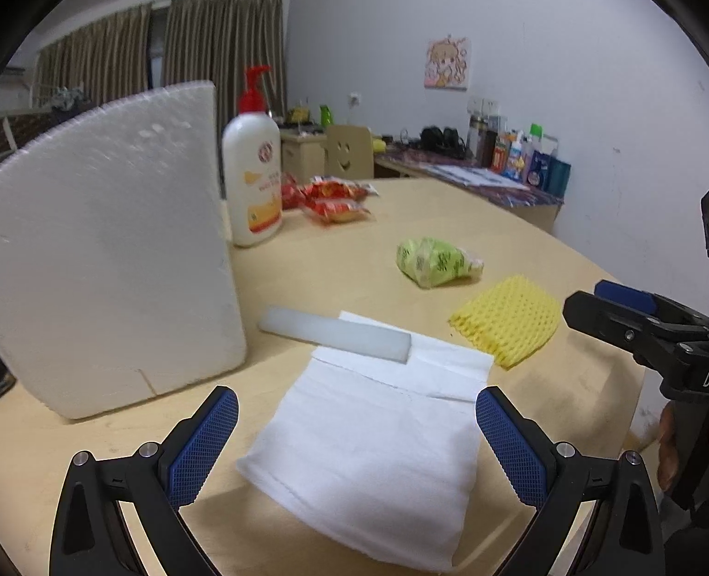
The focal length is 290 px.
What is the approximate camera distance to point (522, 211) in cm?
63.2

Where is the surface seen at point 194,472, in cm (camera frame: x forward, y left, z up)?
(6.3, 4.9, -5.5)

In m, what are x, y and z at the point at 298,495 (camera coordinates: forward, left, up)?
(0.105, 0.027, -0.096)

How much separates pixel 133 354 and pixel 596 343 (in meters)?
0.372

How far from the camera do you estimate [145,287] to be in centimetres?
10.8

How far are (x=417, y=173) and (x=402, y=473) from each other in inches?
31.39

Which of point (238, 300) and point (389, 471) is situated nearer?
point (389, 471)

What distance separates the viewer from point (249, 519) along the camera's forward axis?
0.093m

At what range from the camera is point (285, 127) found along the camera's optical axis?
228.6 cm

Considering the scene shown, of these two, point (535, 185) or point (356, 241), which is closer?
point (356, 241)

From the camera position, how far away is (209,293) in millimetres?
130

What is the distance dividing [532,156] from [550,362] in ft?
3.381

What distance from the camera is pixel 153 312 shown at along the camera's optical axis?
11.6 centimetres

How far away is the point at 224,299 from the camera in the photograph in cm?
13.7

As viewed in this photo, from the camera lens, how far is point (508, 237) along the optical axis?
0.394 metres

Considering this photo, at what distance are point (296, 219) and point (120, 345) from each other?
0.959 ft

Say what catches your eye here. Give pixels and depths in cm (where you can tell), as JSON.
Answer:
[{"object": "white foam box", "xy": [104, 279]}, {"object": "net", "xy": [509, 323]}, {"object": "white folded tissue", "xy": [377, 450], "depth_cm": 12.9}, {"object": "white foam stick", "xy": [336, 333], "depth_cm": 19.1}]

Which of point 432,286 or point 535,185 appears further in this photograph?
point 535,185
